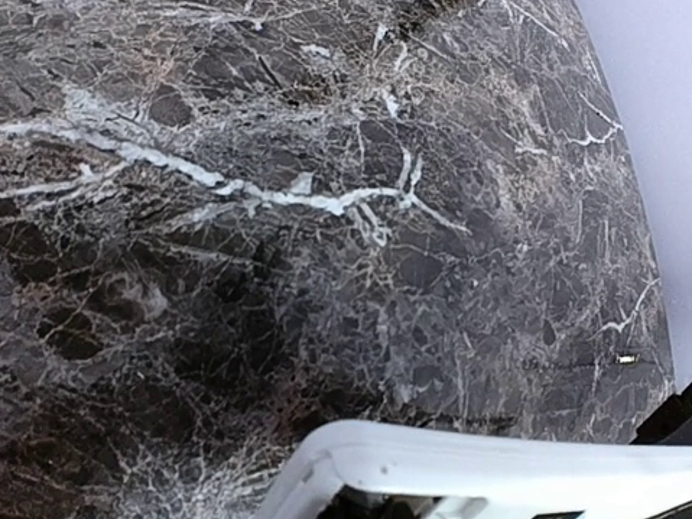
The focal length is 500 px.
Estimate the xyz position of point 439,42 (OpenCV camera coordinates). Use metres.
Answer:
(0.057, -0.132, 0.279)

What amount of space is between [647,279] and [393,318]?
14.58 inches

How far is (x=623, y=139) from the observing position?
482 millimetres

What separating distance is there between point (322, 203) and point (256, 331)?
60mm

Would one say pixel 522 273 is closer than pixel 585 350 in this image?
Yes

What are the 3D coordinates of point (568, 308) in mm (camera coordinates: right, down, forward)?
(151, 33, 314)

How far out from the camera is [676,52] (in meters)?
0.485

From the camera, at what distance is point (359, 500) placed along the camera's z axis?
83mm

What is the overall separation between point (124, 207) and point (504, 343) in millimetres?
202

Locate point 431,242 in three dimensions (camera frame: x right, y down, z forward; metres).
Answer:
(0.041, -0.008, 0.235)

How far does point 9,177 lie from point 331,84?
0.141 meters

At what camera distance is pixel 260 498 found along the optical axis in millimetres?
156

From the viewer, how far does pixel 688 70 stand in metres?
0.478

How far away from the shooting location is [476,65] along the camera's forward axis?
0.299 m

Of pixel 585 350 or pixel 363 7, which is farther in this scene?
pixel 585 350

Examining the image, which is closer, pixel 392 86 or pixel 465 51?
pixel 392 86

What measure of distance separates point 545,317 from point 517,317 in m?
0.033

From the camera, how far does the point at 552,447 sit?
0.096m

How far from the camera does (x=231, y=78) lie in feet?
0.595

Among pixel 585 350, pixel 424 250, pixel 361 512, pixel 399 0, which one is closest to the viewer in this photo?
pixel 361 512

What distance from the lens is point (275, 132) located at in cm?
18.9

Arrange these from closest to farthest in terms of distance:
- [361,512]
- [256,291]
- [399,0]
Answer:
[361,512] → [256,291] → [399,0]

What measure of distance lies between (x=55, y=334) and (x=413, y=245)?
155 millimetres
